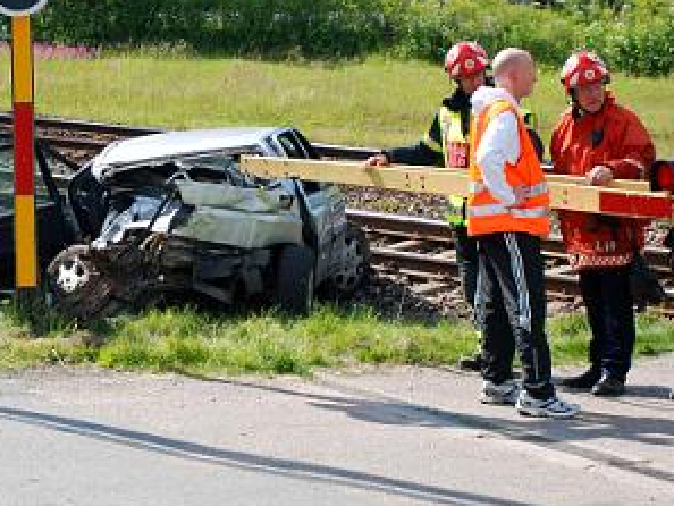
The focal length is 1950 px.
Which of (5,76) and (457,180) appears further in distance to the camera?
(5,76)

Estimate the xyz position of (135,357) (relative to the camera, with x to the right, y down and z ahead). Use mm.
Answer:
(-1041, 541, 10065)

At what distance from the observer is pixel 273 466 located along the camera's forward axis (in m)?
7.94

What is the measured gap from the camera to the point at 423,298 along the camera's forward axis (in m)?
13.6

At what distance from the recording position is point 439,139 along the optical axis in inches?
442

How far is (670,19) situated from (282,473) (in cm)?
2893

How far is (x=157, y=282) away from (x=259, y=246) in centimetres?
72

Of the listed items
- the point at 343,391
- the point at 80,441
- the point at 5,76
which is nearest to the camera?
the point at 80,441

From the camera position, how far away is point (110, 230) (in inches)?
465

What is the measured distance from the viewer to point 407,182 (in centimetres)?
1024

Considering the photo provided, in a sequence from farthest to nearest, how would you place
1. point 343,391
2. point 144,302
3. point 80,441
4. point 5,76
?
point 5,76, point 144,302, point 343,391, point 80,441

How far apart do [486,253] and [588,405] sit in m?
0.97

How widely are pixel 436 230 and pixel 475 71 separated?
15.4 ft

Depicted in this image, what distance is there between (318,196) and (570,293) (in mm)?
1760

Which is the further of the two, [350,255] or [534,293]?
[350,255]

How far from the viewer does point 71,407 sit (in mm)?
8970

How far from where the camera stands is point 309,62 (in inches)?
1441

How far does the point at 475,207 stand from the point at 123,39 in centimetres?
3193

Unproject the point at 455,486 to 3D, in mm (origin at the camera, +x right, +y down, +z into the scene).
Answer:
(451, 903, 7715)

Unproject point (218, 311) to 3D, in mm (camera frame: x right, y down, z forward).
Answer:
(-729, 366, 12095)

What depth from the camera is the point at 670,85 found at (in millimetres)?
33039

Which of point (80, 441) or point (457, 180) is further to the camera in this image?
point (457, 180)

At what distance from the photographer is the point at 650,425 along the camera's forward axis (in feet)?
30.2
